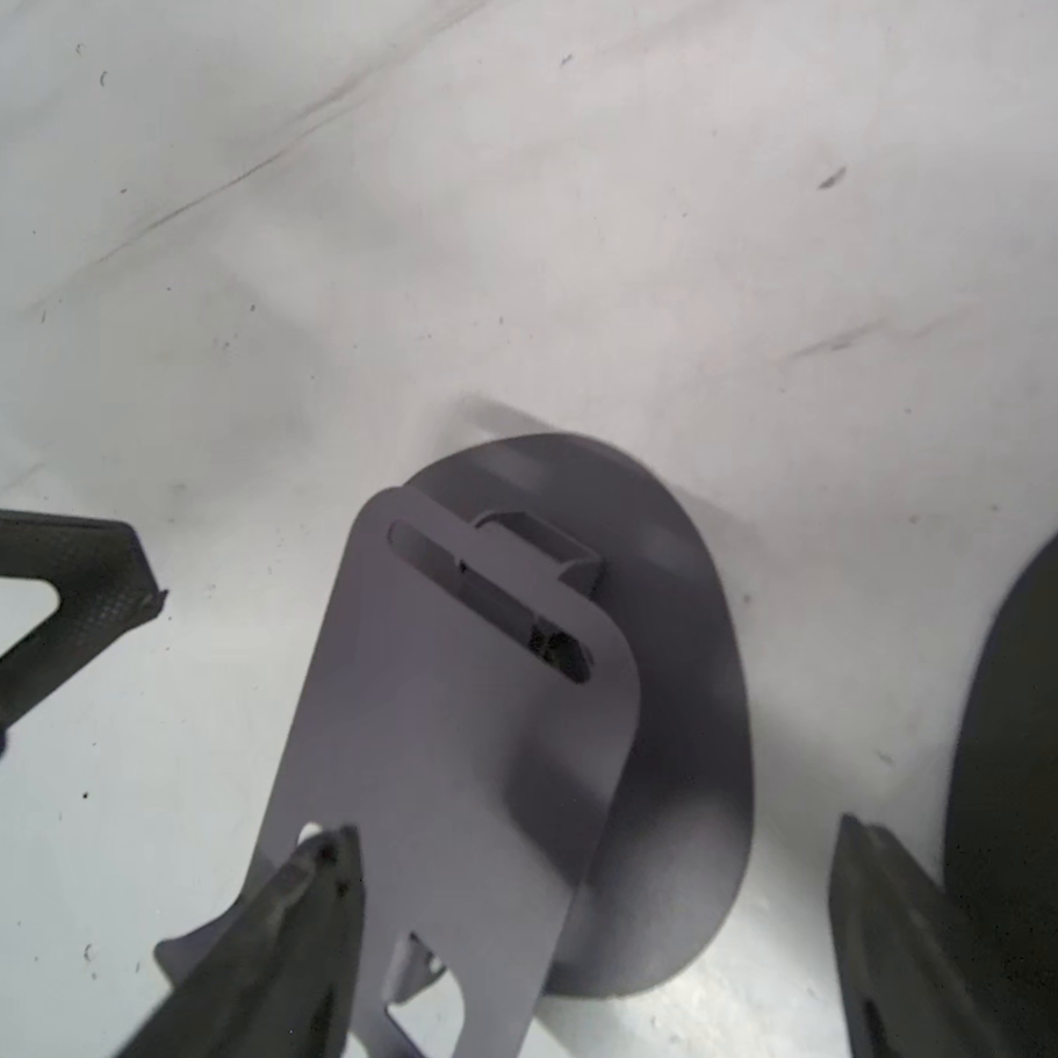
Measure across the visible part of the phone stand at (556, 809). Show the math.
Actual size ~ 7.6 cm
Opposite edges: (291, 730), (746, 867)
Size in pixels = sqrt((746 - 291)**2 + (867 - 730)**2) = 475 px
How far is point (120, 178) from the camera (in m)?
0.221
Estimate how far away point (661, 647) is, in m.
0.117
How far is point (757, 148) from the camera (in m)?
0.115
